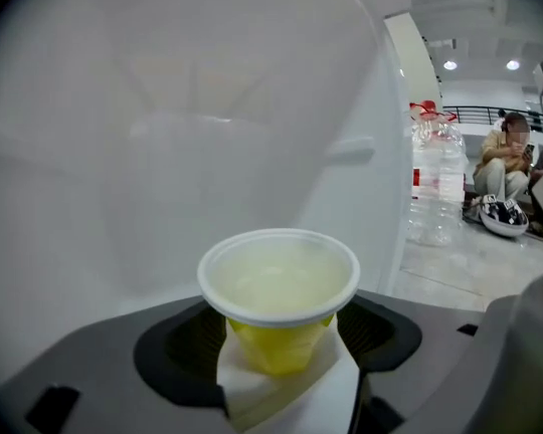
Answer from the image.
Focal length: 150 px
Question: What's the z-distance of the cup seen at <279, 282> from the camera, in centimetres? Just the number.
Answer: 10.7

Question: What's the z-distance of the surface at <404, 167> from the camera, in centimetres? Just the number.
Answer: 8.9

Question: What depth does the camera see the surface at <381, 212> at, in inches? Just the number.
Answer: 4.2

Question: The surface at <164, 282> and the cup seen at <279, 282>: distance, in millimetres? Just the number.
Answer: 134

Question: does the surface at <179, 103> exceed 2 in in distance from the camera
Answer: yes

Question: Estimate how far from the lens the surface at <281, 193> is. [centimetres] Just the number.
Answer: 18.8

